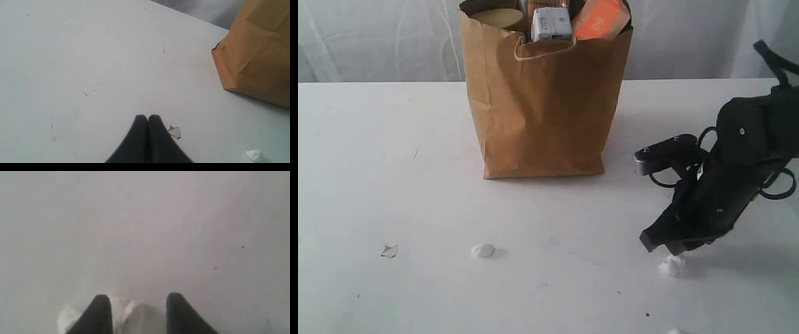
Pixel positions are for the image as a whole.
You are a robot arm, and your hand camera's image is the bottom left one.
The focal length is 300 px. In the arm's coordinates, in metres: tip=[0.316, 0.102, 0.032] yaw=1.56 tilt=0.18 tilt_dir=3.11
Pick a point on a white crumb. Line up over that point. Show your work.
White crumb: at (125, 319)
Where the gripper would land: (135, 302)
Offset right in the picture: about -0.005 m
Offset up in the picture: about -0.008 m
Picture right, in the arm's axes = (cos(yaw), sin(yaw)) = (cos(1.56), sin(1.56)) = (0.011, 1.000)
Picture up, in the arm's axes = (-sin(yaw), cos(yaw)) = (-1.000, 0.011)
Move = offset right * picture right + offset up * picture up = -0.005 * (0.011, 1.000) + (-0.008) * (-1.000, 0.011) = (0.008, -0.005) m
New position = tip + move = (0.316, 0.102) + (0.008, -0.005) = (0.324, 0.097) m
Length of the move = sqrt(0.008^2 + (-0.005)^2) = 0.009 m
Lined up to begin with (within 0.02 m)? 0.009 < 0.02, so yes
